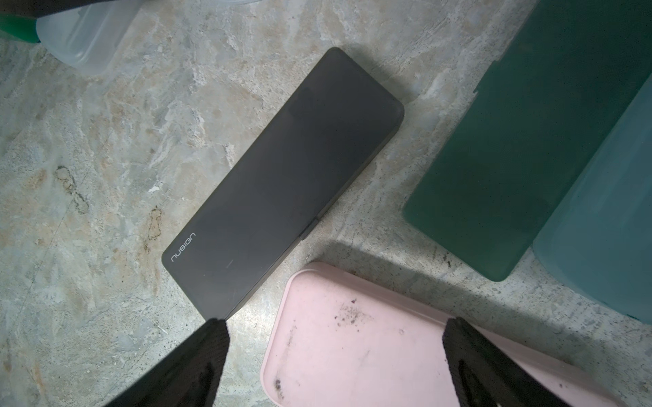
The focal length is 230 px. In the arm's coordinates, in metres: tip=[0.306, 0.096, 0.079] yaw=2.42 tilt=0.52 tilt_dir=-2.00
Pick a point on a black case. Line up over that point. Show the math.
Black case: at (338, 119)
Going straight down, the gripper lands at: (342, 290)
Gap right in the picture ≈ -0.005 m
Gap up in the picture ≈ 0.105 m
Picture right, in the arm's axes = (cos(yaw), sin(yaw)) = (cos(2.42), sin(2.42)) = (-0.751, 0.661)
Picture up, in the arm's axes = (-sin(yaw), cos(yaw)) = (-0.661, -0.751)
Move = gap right · picture right + gap up · picture up = -0.005 · (-0.751, 0.661) + 0.105 · (-0.661, -0.751) = (-0.066, -0.082) m
Goal = tip + move = (0.306, 0.096) + (-0.066, -0.082) = (0.240, 0.014) m
Distance to move = √((-0.066)² + (-0.082)²) = 0.105 m
Lined up to begin with (within 0.02 m)? 0.105 ≥ 0.02, so no
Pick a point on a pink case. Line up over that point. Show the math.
Pink case: at (356, 348)
Going straight down, the gripper lands at: (342, 290)
Gap right in the picture ≈ 0.009 m
Gap up in the picture ≈ -0.032 m
Picture right, in the arm's axes = (cos(yaw), sin(yaw)) = (cos(2.42), sin(2.42)) = (-0.751, 0.661)
Picture up, in the arm's axes = (-sin(yaw), cos(yaw)) = (-0.661, -0.751)
Move = gap right · picture right + gap up · picture up = 0.009 · (-0.751, 0.661) + (-0.032) · (-0.661, -0.751) = (0.014, 0.030) m
Goal = tip + move = (0.306, 0.096) + (0.014, 0.030) = (0.320, 0.126) m
Distance to move = √(0.014² + 0.030²) = 0.033 m
Lined up to begin with (within 0.02 m)? 0.033 ≥ 0.02, so no
